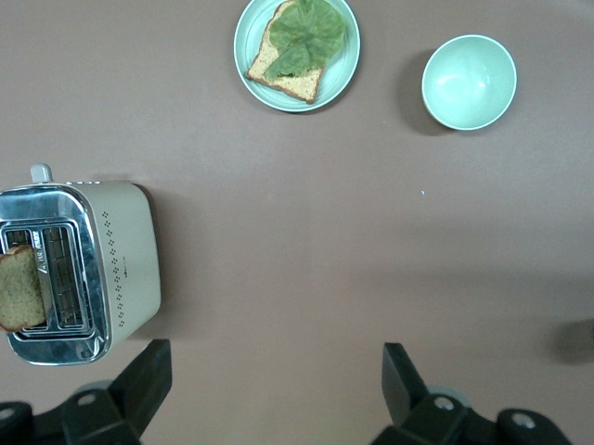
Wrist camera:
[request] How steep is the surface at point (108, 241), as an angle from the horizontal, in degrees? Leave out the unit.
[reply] 87
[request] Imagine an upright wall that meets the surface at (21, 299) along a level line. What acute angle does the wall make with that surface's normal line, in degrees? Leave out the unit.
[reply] 57
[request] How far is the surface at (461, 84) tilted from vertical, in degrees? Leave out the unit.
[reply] 87
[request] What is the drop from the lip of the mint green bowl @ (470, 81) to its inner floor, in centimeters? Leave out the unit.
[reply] 3.9
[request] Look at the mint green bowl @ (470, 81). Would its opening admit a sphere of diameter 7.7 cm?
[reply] Yes
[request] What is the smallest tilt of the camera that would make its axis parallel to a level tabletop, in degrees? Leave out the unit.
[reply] 81
